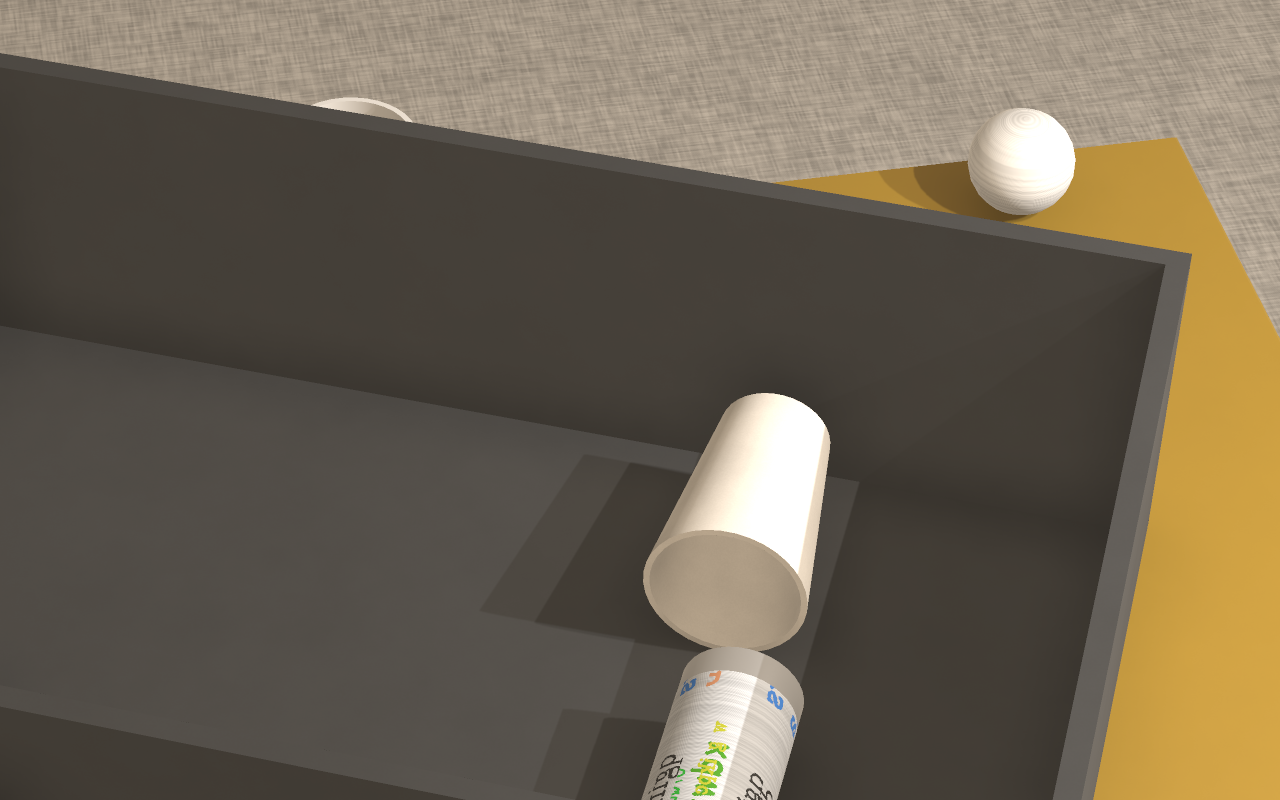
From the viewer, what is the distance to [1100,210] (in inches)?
74.81

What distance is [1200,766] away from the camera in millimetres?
1604

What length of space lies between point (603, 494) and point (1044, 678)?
23.7cm

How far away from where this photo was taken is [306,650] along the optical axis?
1.642 m

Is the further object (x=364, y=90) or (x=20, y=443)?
(x=364, y=90)

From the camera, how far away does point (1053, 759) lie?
1601 mm

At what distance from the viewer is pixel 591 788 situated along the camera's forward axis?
5.192 feet

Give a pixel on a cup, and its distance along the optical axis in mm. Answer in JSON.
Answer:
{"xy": [753, 503], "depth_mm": 1615}

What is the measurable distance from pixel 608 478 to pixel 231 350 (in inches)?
8.08

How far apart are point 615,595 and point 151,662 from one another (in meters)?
0.219

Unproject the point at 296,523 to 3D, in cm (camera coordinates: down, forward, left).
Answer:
(5.9, 170.4, 16.5)

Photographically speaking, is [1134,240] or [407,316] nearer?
[407,316]

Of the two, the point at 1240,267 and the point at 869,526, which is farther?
the point at 1240,267

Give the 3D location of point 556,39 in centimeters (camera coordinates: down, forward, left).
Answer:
(-33.3, 327.8, 7.7)

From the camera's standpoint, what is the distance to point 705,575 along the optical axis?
5.472 feet

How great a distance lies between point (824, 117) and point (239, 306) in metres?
1.501

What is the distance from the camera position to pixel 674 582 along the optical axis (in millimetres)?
1653

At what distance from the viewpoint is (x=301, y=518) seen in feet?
5.601
